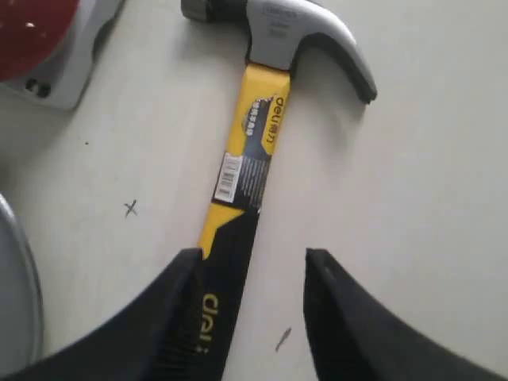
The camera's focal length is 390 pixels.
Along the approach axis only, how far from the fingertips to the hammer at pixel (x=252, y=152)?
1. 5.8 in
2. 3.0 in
2
